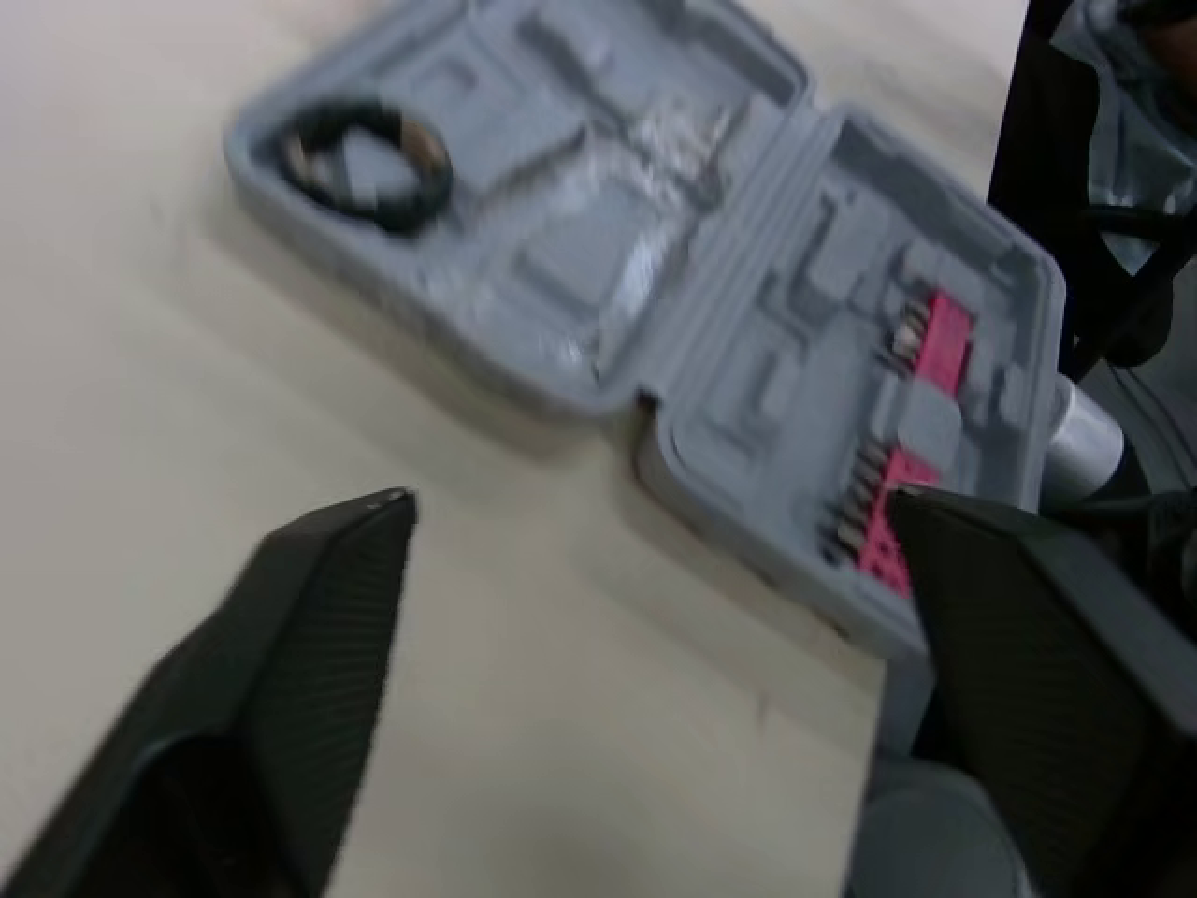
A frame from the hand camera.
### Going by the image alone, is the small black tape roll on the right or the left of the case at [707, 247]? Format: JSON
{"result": "left"}

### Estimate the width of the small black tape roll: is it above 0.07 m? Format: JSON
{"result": false}

